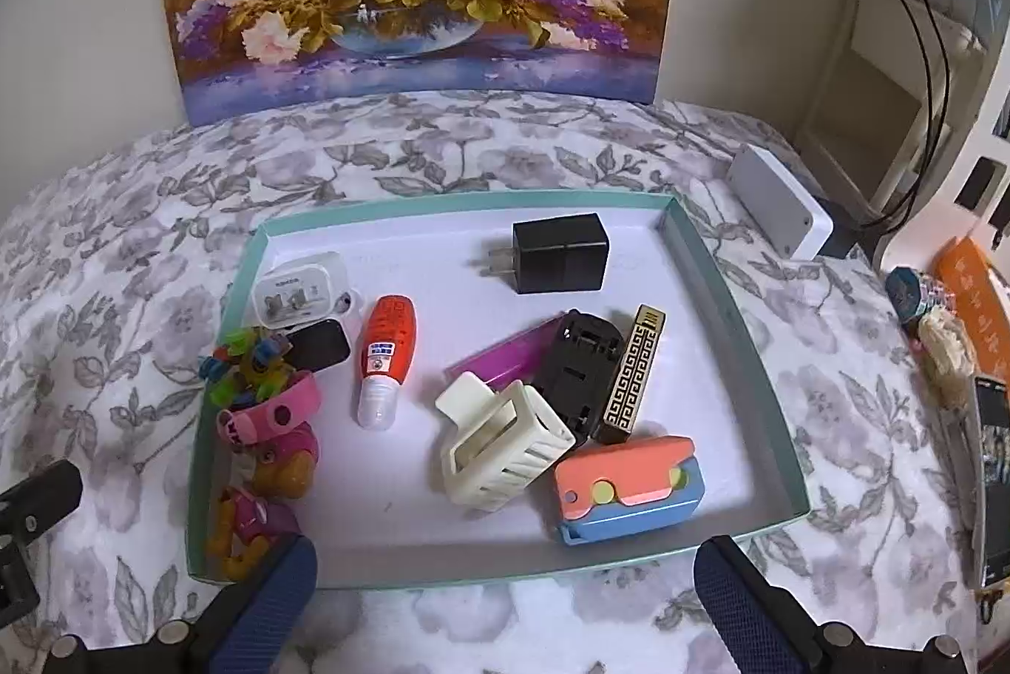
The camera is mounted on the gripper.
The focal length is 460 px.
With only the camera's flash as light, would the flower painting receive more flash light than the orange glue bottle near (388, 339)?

no

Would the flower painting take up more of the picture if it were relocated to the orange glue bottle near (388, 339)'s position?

yes

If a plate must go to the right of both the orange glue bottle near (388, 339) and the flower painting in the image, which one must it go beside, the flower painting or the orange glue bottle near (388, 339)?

the flower painting

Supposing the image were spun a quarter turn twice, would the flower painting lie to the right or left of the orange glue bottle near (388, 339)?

left

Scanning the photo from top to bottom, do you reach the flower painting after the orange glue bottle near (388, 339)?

no

